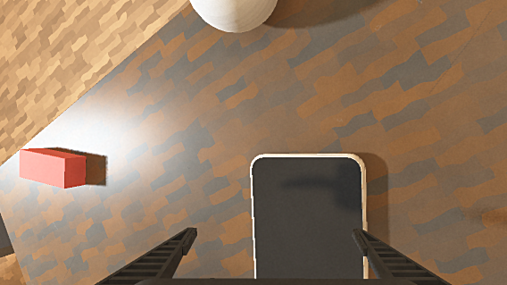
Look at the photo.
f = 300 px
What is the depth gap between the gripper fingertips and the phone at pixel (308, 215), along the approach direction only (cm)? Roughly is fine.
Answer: 4 cm
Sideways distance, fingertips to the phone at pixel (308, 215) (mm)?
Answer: right by 22 mm
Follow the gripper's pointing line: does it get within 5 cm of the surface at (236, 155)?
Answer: yes
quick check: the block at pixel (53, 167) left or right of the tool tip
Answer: left
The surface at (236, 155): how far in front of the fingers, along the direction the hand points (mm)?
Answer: 75 mm
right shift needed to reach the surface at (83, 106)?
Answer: no
